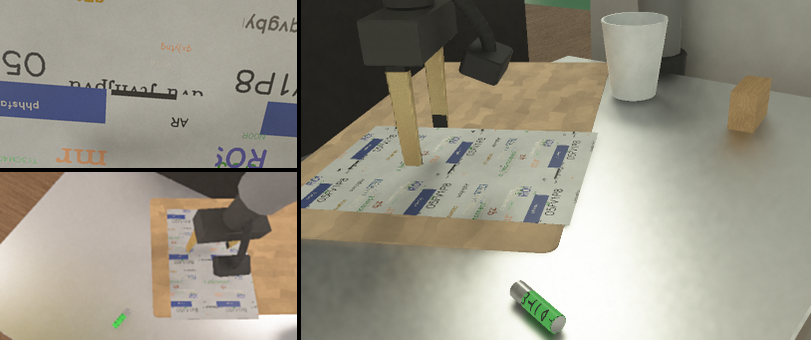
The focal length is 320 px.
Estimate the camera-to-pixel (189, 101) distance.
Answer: 4.7 inches or so.
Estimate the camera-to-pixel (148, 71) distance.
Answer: 4.5 inches or so.
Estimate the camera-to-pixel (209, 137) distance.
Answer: 4.9 inches or so.
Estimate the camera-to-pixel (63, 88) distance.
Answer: 4.6 inches or so.
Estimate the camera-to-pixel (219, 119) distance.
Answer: 4.8 inches or so.
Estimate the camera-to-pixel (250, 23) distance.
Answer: 4.3 inches or so.
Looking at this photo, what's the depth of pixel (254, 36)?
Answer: I'd say 4.3 inches.
